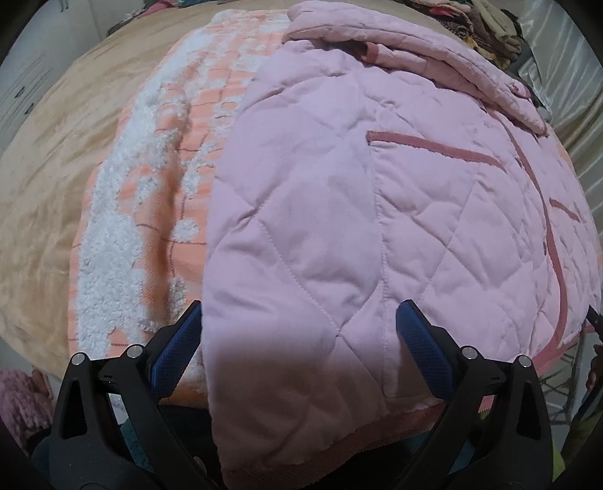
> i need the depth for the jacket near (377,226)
4.6 inches
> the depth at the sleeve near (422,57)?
7.1 inches
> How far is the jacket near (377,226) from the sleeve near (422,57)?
9.4 inches
